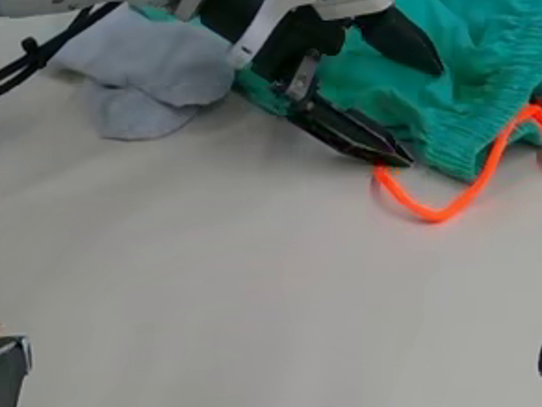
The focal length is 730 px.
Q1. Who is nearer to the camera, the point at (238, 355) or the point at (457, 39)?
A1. The point at (238, 355).

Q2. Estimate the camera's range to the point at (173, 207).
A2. About 0.389 m.

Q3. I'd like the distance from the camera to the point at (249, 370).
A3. About 0.287 m.

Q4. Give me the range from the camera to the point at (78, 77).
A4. About 0.515 m.

